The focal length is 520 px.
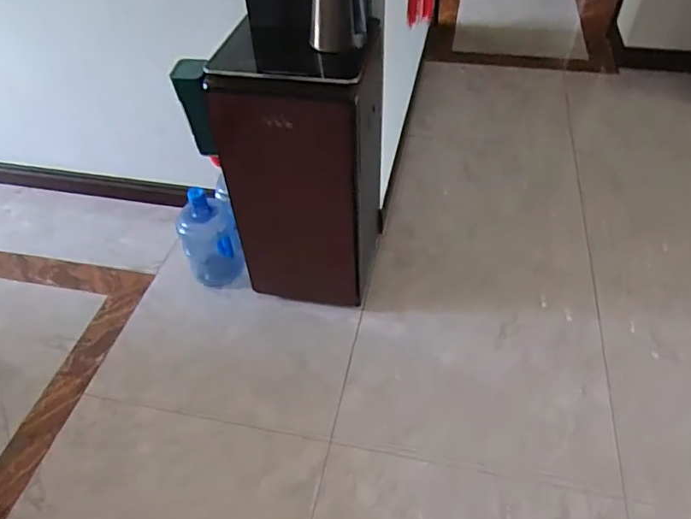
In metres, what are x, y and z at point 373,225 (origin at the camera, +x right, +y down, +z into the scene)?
(0.098, -0.120, 1.819)

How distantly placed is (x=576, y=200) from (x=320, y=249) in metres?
1.145

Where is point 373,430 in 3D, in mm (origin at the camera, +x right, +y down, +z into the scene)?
(78, 480, 1450)

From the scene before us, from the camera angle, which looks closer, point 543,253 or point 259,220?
point 259,220

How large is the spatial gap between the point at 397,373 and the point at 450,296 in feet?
1.226

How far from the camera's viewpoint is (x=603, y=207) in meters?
2.066

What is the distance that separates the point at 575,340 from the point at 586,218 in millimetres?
601

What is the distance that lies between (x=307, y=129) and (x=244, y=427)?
0.876m

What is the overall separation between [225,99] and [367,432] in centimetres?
96.3

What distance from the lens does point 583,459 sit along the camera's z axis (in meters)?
1.393

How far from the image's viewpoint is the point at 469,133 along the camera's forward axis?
2485mm

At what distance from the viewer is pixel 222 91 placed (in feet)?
4.273

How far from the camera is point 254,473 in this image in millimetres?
1473

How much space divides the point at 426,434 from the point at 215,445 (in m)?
0.612

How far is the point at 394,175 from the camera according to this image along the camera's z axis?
2.248 m

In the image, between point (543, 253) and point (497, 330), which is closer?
point (497, 330)

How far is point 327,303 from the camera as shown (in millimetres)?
1770

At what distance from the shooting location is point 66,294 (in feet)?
6.022

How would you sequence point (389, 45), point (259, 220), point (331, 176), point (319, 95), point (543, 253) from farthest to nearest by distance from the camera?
point (389, 45)
point (543, 253)
point (259, 220)
point (331, 176)
point (319, 95)

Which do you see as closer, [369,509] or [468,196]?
[369,509]

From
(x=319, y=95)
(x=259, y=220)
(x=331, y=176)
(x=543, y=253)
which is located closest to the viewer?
(x=319, y=95)

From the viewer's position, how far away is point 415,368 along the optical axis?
159.5 cm

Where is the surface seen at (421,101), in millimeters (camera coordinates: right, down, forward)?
(395, -825, 2709)
